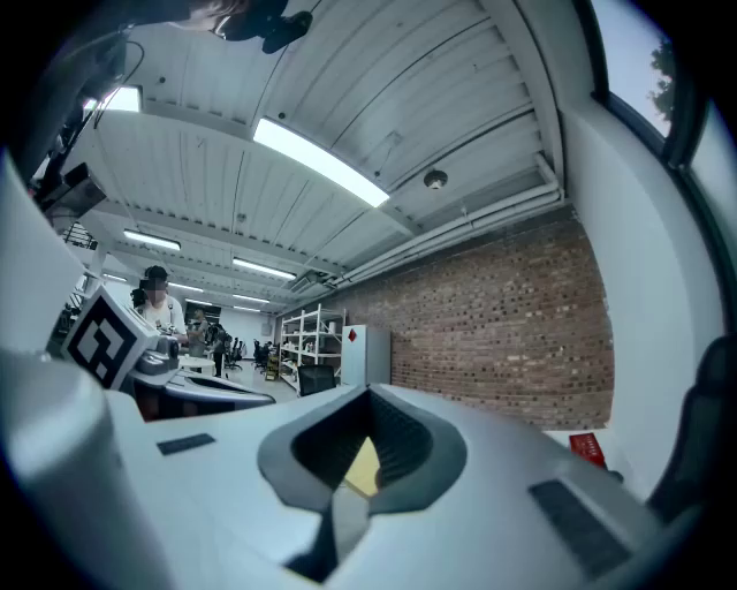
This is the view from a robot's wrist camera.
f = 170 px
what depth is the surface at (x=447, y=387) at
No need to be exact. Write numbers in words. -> One hundred eighty-two centimetres.
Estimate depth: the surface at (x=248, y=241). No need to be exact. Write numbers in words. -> Two hundred forty-four centimetres.
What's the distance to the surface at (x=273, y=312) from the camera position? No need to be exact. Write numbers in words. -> Five hundred thirty-three centimetres.
